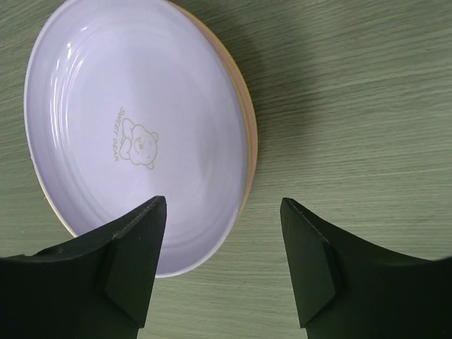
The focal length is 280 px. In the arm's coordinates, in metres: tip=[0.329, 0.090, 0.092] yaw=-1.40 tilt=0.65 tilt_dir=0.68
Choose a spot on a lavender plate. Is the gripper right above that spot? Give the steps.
Lavender plate: pixel (134, 134)
Going straight down, the gripper lands at: (238, 184)
Error right in the picture ≈ -0.097 m
Error up in the picture ≈ 0.021 m
Picture right, in the arm's axes = (cos(yaw), sin(yaw)) = (cos(-1.40), sin(-1.40)) = (0.170, -0.985)
Picture up, in the arm's axes = (-sin(yaw), cos(yaw)) = (0.985, 0.170)
Move = error right · picture right + error up · picture up = -0.097 · (0.170, -0.985) + 0.021 · (0.985, 0.170) = (0.004, 0.099) m
New position = tip + move = (0.329, 0.090) + (0.004, 0.099) = (0.333, 0.189) m
Distance to move = √(0.004² + 0.099²) = 0.099 m
Lined up (within 0.02 m)? 0.099 ≥ 0.02, so no
